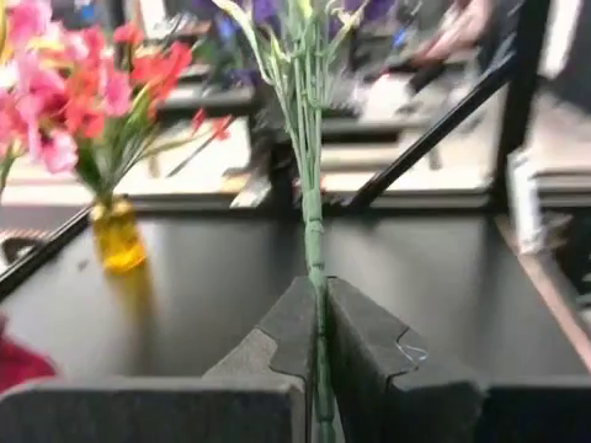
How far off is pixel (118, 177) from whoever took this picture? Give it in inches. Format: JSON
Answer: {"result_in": 21.0}
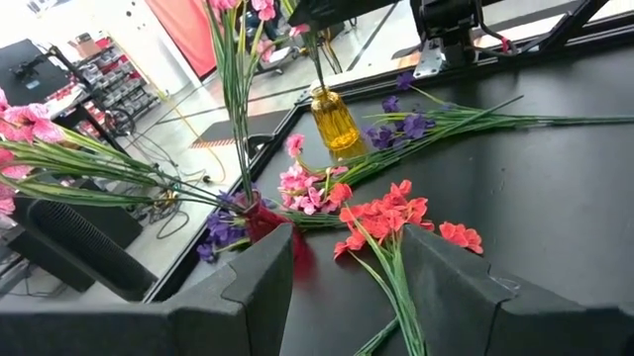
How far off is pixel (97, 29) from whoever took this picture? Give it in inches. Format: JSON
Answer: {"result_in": 182.7}
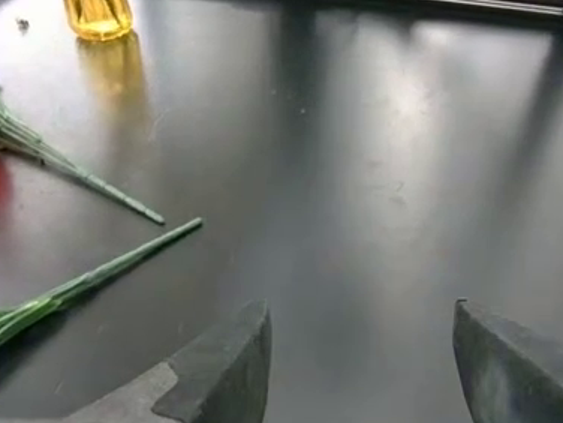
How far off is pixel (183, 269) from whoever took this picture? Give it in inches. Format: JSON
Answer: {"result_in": 12.7}
